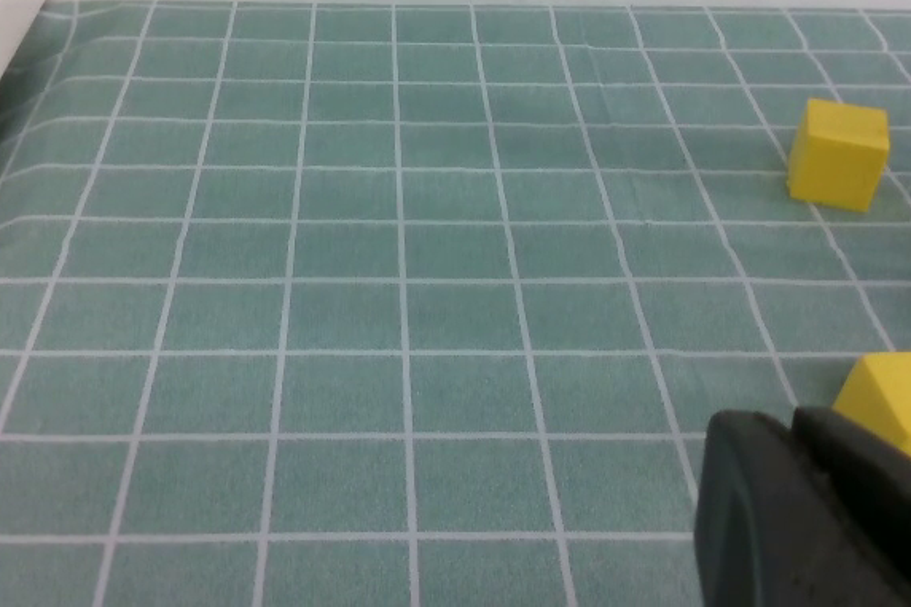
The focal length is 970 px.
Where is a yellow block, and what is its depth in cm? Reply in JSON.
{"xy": [843, 144], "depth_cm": 44.5}
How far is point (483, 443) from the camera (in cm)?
34.9
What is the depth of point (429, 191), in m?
0.46
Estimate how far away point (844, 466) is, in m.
0.10
